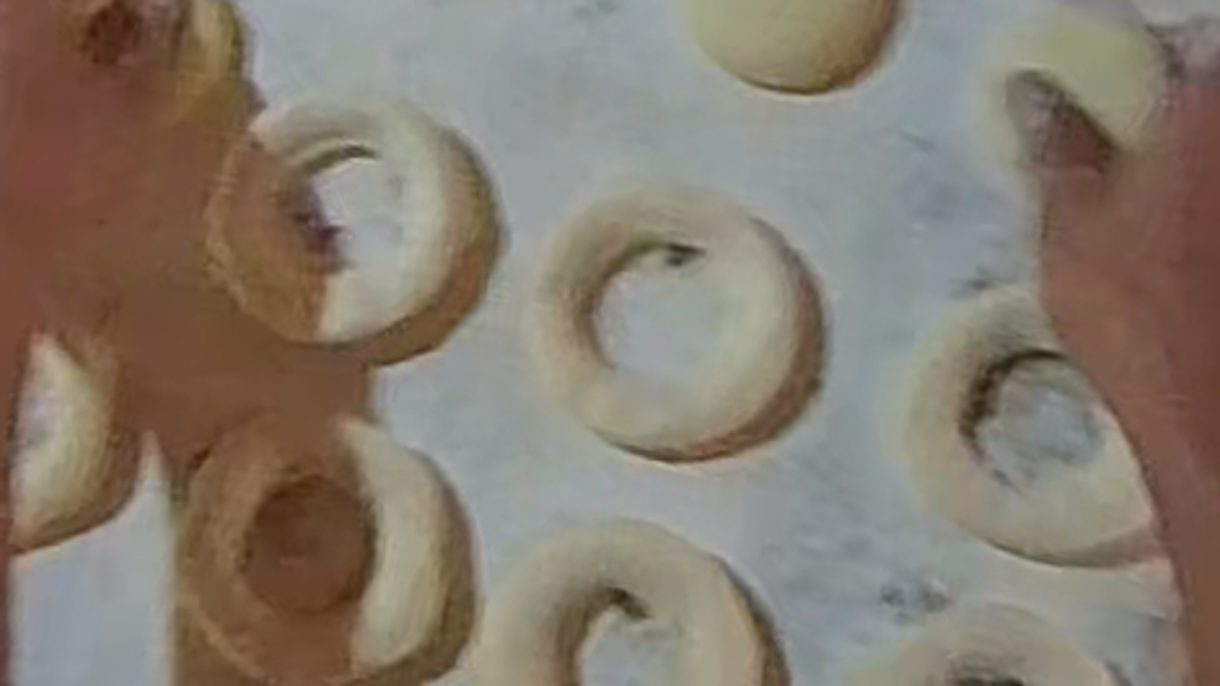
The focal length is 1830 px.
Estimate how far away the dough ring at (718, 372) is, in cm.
53.3
